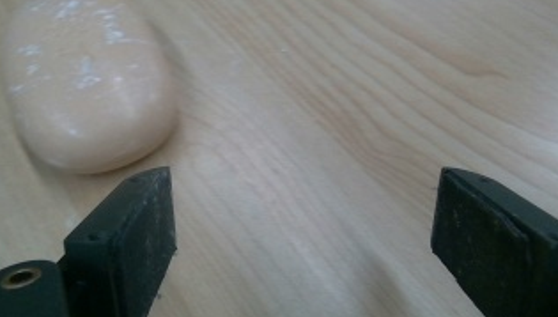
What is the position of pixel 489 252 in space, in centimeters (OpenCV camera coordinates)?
(4.2, 1.9, 7.7)

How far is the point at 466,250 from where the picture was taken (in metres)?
0.08

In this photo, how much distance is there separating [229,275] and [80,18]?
4.30 inches

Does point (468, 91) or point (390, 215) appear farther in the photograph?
point (468, 91)

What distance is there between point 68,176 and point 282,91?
8.9 cm

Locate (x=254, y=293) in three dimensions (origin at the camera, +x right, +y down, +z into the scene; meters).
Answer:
(-0.008, 0.042, 0.119)

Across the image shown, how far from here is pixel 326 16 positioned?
18.8 centimetres

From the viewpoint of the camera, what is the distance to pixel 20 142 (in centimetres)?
14.6

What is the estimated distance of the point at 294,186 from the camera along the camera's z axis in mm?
139

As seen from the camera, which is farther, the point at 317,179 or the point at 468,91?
the point at 468,91

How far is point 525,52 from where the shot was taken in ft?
0.59

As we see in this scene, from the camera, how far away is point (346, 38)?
0.18 metres

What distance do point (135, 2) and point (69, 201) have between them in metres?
0.11

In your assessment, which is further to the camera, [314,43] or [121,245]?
[314,43]

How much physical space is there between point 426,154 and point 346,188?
0.04 m

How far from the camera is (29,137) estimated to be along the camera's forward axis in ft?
0.42

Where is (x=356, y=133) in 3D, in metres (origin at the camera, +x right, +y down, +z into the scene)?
(0.031, -0.010, 0.153)

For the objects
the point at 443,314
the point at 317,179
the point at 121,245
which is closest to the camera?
the point at 121,245

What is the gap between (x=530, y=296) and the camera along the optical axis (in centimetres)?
6.6

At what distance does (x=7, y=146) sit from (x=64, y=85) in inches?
1.64

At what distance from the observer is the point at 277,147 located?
0.485 ft

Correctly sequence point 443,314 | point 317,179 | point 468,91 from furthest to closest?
point 468,91
point 317,179
point 443,314

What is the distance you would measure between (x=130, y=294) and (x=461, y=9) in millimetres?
198
